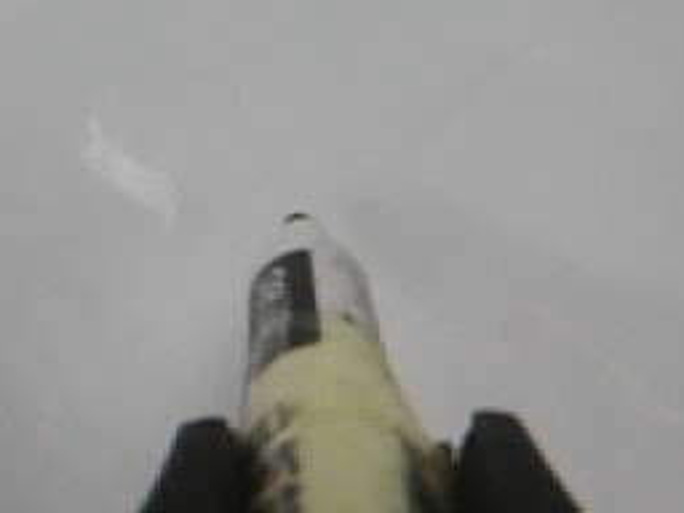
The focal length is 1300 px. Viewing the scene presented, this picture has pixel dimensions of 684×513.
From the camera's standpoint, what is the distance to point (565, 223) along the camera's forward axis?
0.631 ft

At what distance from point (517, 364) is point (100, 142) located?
0.08 meters

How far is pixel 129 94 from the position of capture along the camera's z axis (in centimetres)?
22.2

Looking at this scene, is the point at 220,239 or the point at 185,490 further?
the point at 220,239

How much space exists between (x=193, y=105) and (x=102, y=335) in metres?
0.04

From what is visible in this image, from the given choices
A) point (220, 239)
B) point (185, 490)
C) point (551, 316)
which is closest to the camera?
point (185, 490)

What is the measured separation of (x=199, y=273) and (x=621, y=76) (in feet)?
0.24

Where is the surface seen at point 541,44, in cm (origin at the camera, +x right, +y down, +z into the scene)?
(3.0, -3.2, 19.6)

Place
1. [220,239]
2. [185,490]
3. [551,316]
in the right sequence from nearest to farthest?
[185,490] → [551,316] → [220,239]

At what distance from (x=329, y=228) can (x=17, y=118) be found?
0.209ft

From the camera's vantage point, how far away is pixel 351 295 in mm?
128

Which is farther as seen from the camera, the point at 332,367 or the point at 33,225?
the point at 33,225

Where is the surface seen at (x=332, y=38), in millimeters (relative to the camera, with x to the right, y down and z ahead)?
(-2, -35, 209)

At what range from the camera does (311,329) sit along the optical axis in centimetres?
11.8

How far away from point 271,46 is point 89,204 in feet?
0.14

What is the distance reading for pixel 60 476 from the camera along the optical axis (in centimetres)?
21.9

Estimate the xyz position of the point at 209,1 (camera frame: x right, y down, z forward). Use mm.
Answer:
(-22, -43, 218)

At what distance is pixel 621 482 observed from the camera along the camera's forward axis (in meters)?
0.19

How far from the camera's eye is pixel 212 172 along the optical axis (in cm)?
21.5

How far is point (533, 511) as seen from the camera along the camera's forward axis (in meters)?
0.10

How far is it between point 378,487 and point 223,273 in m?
0.12

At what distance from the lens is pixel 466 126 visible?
199 millimetres
